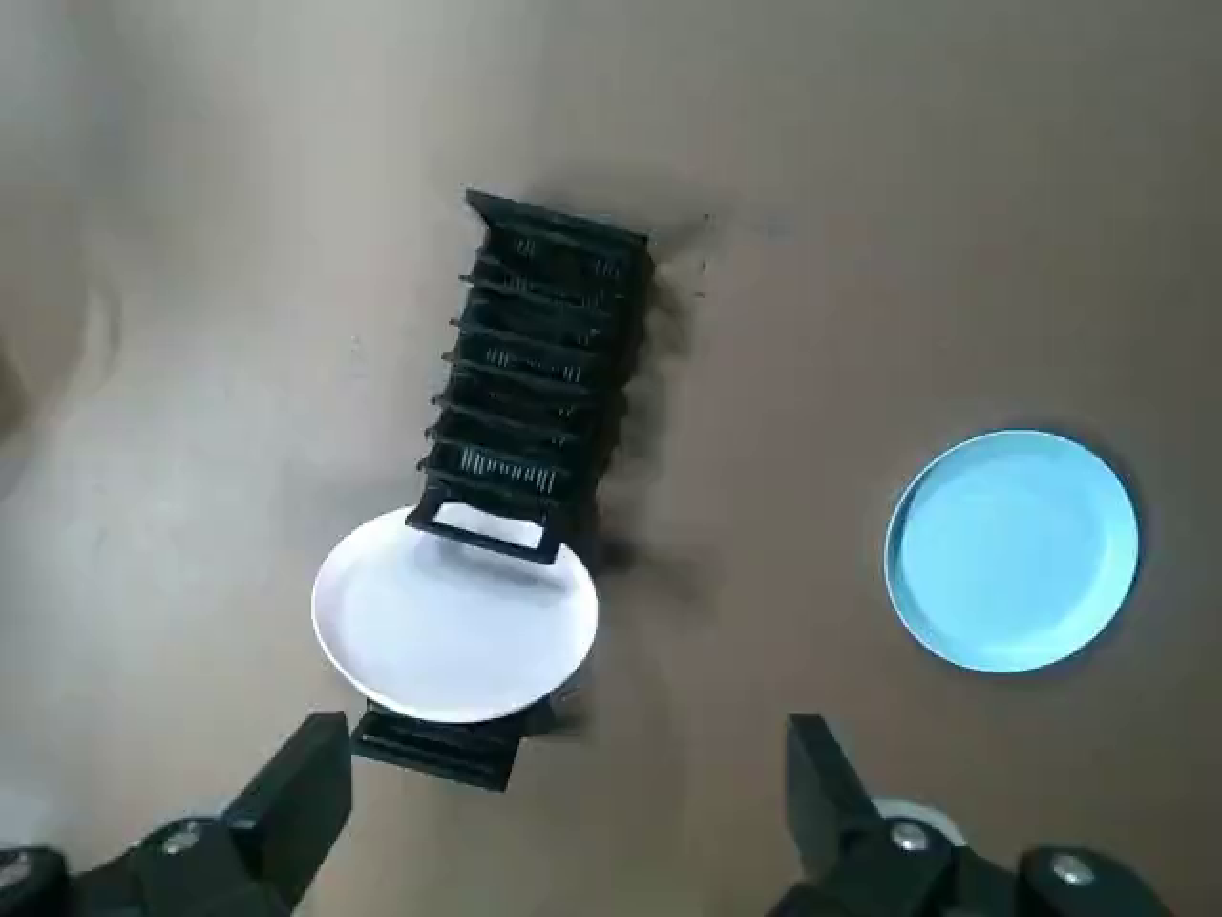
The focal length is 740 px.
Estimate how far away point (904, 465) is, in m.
0.551
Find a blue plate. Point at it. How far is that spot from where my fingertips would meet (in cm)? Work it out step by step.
Where the fingertips would meet: pixel (573, 720), depth: about 15.6 cm
Blue plate: pixel (1012, 535), depth: about 55.2 cm
Ahead = object depth - fingertip depth = 55.2 - 15.6 = 39.6 cm
Right of the fingertips: about 30.8 cm
Down from the fingertips: about 0.1 cm
Straight-line distance = sqrt(ahead^2 + right^2 + down^2) = sqrt(39.6^2 + 30.8^2 + 0.1^2) = 50.2 cm
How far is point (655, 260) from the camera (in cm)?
53.8
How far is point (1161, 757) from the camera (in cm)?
57.6
